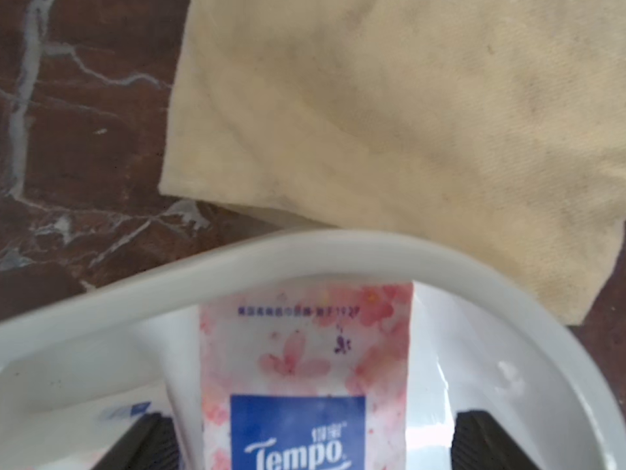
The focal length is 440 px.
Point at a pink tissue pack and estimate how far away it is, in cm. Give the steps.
Pixel: (305, 347)
Opposite edges: (203, 430), (405, 430)
Size in pixels = 405 − 203 = 202 px
True size ≈ 4.9 cm
Depth = focal length × true size ÷ size in pixels = 440 × 4.9 ÷ 202 = 10.7 cm
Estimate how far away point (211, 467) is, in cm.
10.8
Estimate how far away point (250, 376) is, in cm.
10.5
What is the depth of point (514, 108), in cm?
12.2
